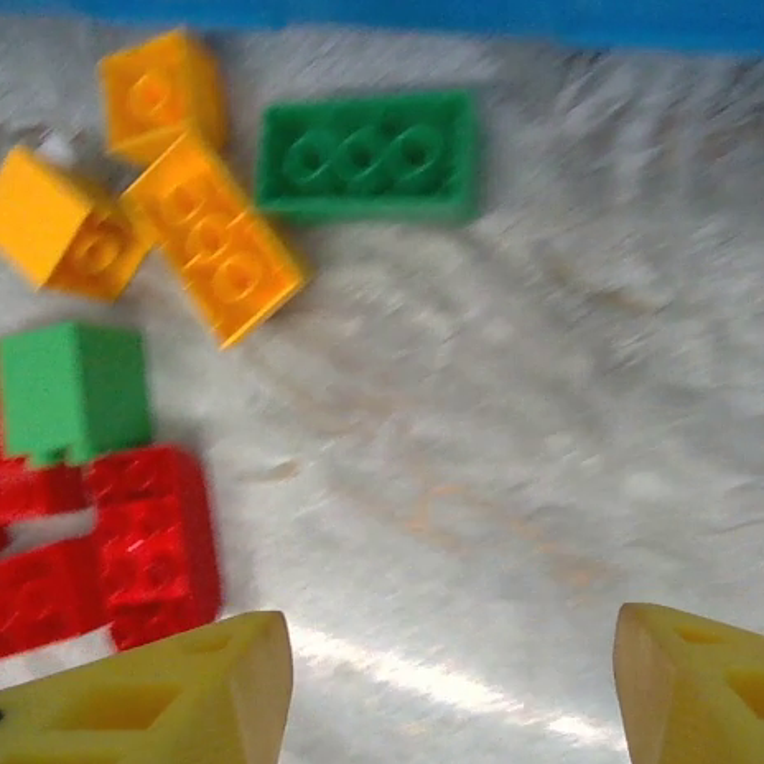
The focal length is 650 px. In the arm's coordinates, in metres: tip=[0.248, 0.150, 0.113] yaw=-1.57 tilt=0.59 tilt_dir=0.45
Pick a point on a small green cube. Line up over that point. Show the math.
Small green cube: pixel (71, 387)
Going straight down, the gripper lands at: (546, 542)
Error right in the image ≈ -0.139 m
Error up in the image ≈ 0.048 m
Image right, in the arm's axes = (cos(yaw), sin(yaw)) = (cos(-1.57), sin(-1.57)) = (0.001, -1.000)
Image up, in the arm's axes = (-sin(yaw), cos(yaw)) = (1.000, 0.001)
Move = error right × image right + error up × image up = -0.139 × (0.001, -1.000) + 0.048 × (1.000, 0.001) = (0.048, 0.139) m
Goal = tip + move = (0.248, 0.150) + (0.048, 0.139) = (0.296, 0.289) m
Distance to move = √(0.048² + 0.139²) = 0.147 m
Lined up before the move (within 0.02 m)? 0.147 ≥ 0.02, so no
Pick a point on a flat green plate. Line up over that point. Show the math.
Flat green plate: pixel (366, 157)
Going straight down, the gripper lands at: (546, 542)
Error right in the image ≈ -0.047 m
Error up in the image ≈ 0.114 m
Image right, in the arm's axes = (cos(yaw), sin(yaw)) = (cos(-1.57), sin(-1.57)) = (0.001, -1.000)
Image up, in the arm's axes = (-sin(yaw), cos(yaw)) = (1.000, 0.001)
Move = error right × image right + error up × image up = -0.047 × (0.001, -1.000) + 0.114 × (1.000, 0.001) = (0.114, 0.047) m
Goal = tip + move = (0.248, 0.150) + (0.114, 0.047) = (0.362, 0.197) m
Distance to move = √(0.114² + 0.047²) = 0.123 m
Lined up before the move (within 0.02 m)? 0.123 ≥ 0.02, so no
